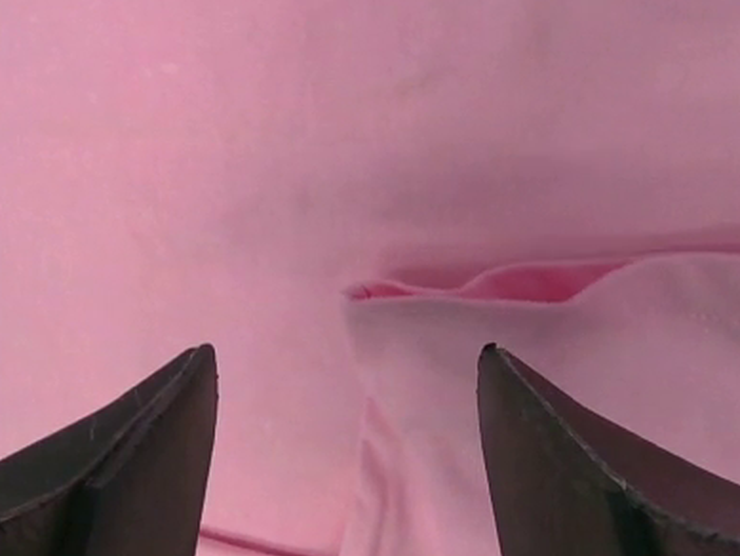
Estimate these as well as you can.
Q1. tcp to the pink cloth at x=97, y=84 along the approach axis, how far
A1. It's 0.089 metres.

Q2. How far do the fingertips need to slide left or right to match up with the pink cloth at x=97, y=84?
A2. I'd say 0.068 metres left.

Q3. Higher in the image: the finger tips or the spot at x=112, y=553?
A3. In the image, the finger tips appear higher than the spot at x=112, y=553.

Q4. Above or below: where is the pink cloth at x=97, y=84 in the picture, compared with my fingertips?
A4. The pink cloth at x=97, y=84 appears above the fingertips in the picture.

